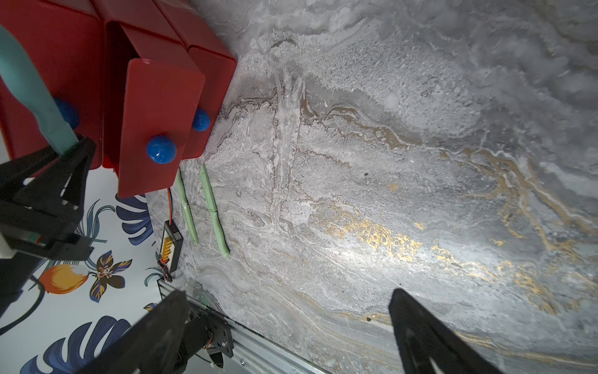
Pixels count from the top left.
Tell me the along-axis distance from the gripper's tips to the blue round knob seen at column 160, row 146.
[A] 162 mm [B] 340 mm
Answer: A
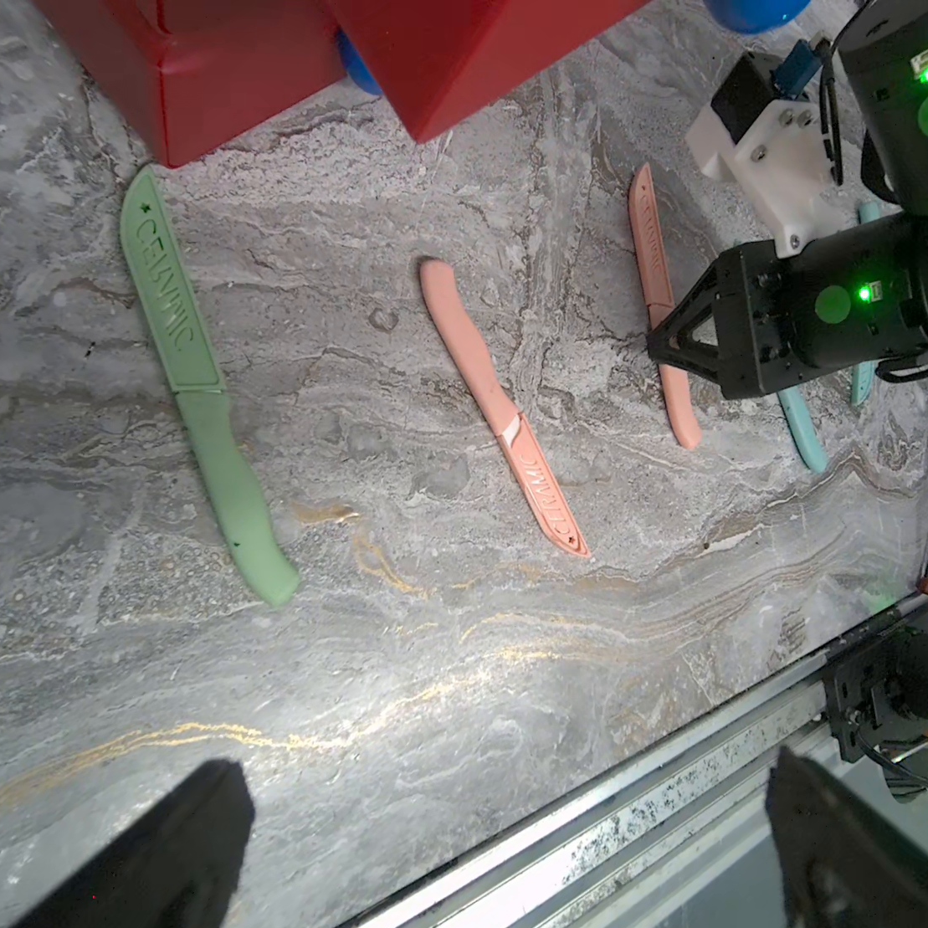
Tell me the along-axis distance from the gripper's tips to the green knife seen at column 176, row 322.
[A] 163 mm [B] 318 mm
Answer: A
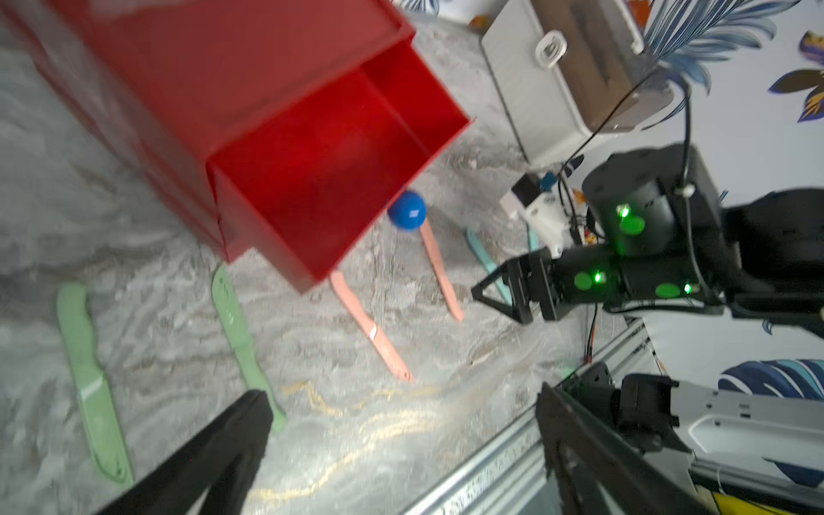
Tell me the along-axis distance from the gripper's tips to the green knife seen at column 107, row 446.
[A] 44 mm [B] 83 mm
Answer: B
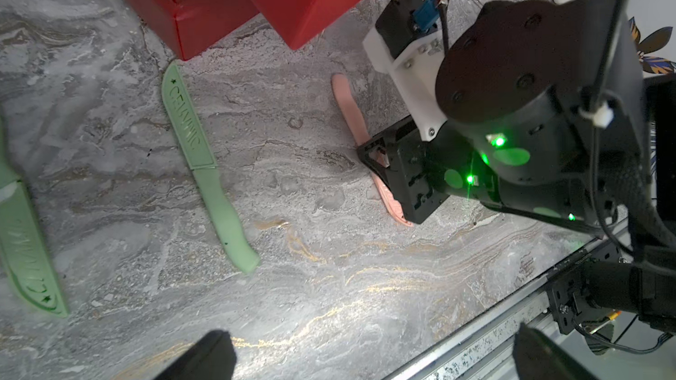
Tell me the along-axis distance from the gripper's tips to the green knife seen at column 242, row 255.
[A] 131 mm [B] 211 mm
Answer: A
